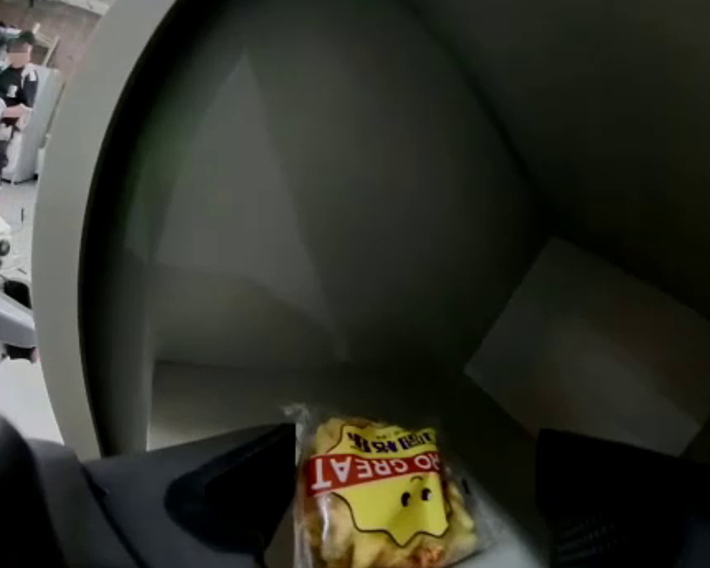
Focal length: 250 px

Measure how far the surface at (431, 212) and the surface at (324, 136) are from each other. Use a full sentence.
The surface at (431, 212) and the surface at (324, 136) are 3.7 in apart.
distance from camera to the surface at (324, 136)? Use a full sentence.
The distance between the camera and the surface at (324, 136) comes out to 5.1 in.
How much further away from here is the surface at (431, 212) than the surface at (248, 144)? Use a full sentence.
How much farther the surface at (431, 212) is than the surface at (248, 144) from the camera: 2.4 in.
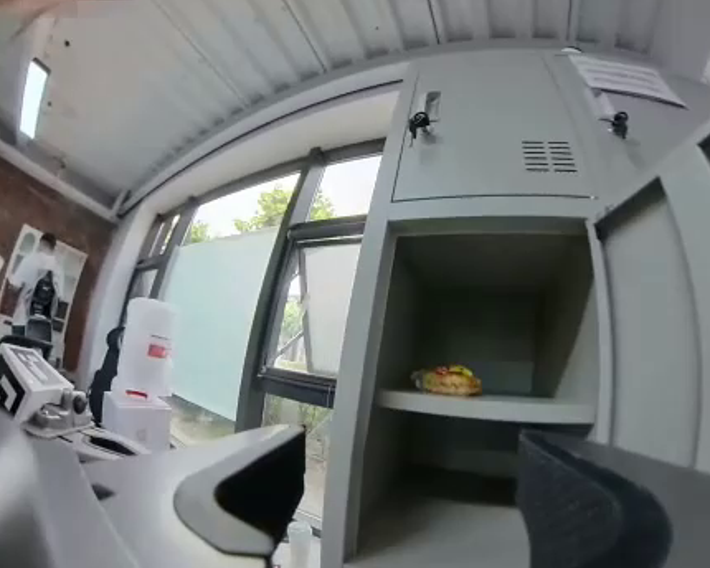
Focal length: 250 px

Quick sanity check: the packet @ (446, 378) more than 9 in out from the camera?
yep
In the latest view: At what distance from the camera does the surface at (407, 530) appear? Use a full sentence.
The distance between the lens and the surface at (407, 530) is 9.9 in.
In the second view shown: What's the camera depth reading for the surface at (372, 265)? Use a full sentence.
The camera is separated from the surface at (372, 265) by 11.9 in.
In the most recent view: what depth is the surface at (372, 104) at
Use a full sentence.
The distance between the camera and the surface at (372, 104) comes out to 51.3 in.
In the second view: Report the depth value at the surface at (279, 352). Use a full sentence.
The distance from the camera to the surface at (279, 352) is 52.8 in.
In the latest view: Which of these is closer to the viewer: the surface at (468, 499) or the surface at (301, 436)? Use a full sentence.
Between the surface at (468, 499) and the surface at (301, 436), the one that comes first in depth is the surface at (301, 436).
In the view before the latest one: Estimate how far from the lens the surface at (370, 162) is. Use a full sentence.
The surface at (370, 162) lies at roughly 5.8 in from the camera.
